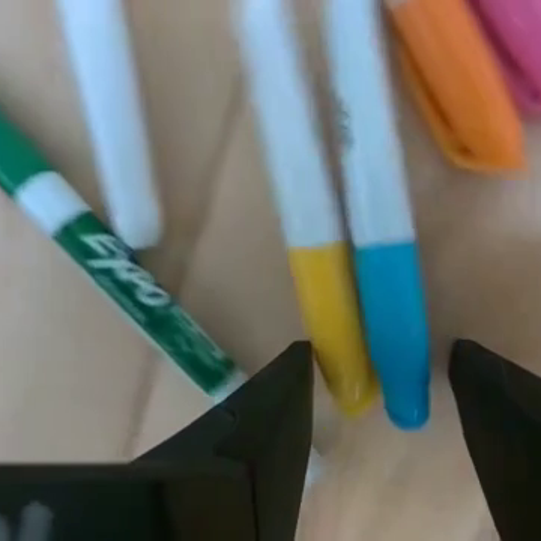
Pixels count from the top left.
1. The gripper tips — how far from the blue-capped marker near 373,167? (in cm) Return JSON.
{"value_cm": 4.2}
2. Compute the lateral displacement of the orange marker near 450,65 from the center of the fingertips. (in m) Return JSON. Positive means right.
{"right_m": 0.010}
